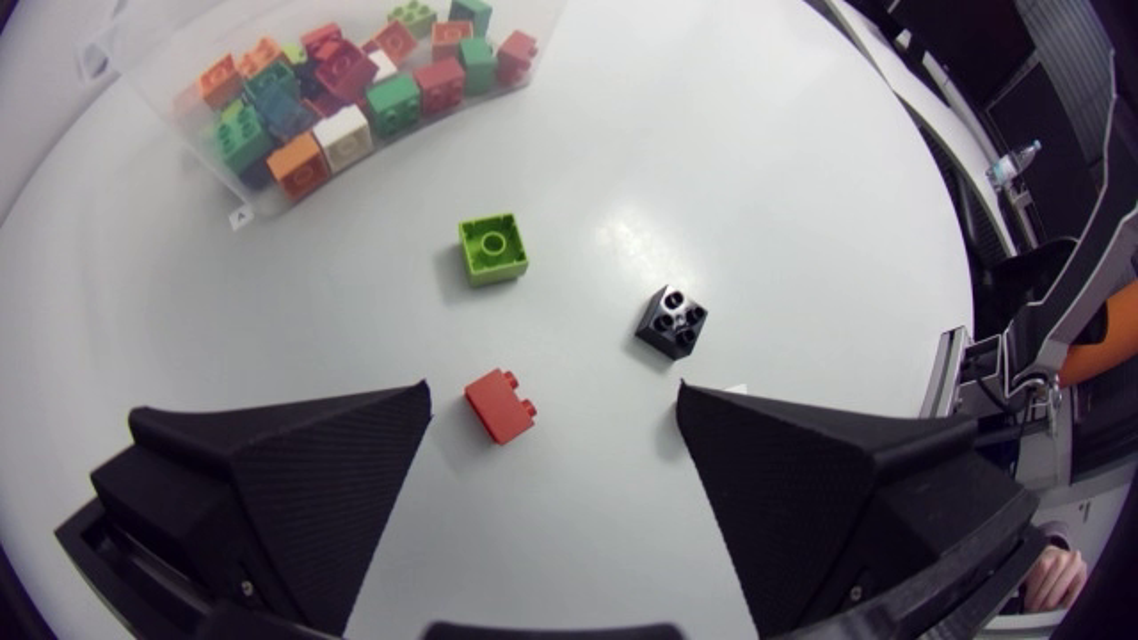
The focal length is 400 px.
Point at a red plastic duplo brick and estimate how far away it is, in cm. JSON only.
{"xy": [504, 411], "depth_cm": 17.7}
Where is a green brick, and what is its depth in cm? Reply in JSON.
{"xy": [495, 258], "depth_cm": 21.5}
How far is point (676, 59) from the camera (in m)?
0.344
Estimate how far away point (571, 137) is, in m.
0.277
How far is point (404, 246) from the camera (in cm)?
22.5
